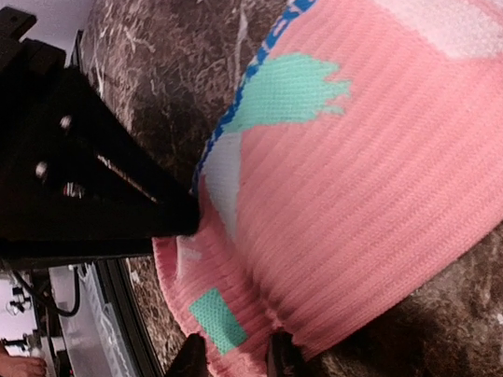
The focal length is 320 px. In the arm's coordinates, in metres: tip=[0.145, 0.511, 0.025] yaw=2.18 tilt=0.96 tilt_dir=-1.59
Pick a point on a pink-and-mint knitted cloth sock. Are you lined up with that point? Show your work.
Pink-and-mint knitted cloth sock: pixel (380, 138)
Where the gripper would land, going straight down: (250, 344)
Error right in the image ≈ 0.045 m
Error up in the image ≈ 0.061 m
Image right, in the arm's axes = (cos(yaw), sin(yaw)) = (cos(2.18), sin(2.18)) = (-0.572, 0.820)
Image up, in the arm's axes = (-sin(yaw), cos(yaw)) = (-0.820, -0.572)
Move = error right × image right + error up × image up = 0.045 × (-0.572, 0.820) + 0.061 × (-0.820, -0.572) = (-0.076, 0.002) m
Goal = tip + move = (0.145, 0.511) + (-0.076, 0.002) = (0.069, 0.513) m
Distance to move = √((-0.076)² + 0.002²) = 0.076 m
Lined up (within 0.02 m)? 0.076 ≥ 0.02, so no
